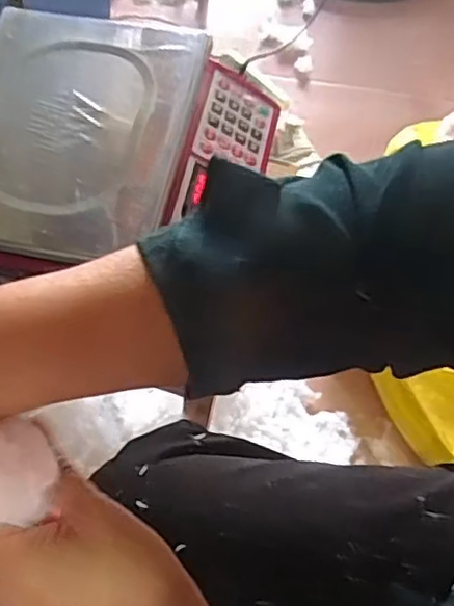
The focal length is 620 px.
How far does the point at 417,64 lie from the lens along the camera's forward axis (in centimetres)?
158.3

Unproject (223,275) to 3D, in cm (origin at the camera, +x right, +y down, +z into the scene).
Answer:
(-0.3, -0.9, 27.5)

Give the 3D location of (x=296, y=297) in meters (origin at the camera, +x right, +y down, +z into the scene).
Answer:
(0.029, 0.001, 0.292)

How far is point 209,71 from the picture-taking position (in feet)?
2.331

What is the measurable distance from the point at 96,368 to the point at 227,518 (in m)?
0.205

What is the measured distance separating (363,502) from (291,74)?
1.254m

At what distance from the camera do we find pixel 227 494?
429mm

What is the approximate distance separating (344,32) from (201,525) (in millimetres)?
1431

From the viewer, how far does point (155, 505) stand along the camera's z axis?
41.7 cm

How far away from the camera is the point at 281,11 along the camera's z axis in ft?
5.300

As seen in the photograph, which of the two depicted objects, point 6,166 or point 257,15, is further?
point 257,15

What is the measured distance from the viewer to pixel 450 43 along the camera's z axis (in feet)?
5.401

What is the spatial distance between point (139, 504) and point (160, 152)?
339 mm

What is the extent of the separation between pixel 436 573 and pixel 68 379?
287 millimetres

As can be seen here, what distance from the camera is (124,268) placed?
27.2 centimetres

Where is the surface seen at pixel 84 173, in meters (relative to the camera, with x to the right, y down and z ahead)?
(-0.134, -0.113, 0.591)

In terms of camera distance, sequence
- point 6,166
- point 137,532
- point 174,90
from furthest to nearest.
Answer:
point 174,90
point 6,166
point 137,532

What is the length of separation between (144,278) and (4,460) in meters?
0.096

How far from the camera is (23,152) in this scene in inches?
23.62

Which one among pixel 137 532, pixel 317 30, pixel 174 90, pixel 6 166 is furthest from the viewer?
pixel 317 30

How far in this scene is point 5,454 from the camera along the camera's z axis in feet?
0.764

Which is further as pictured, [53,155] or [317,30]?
[317,30]

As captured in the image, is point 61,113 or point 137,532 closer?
point 137,532
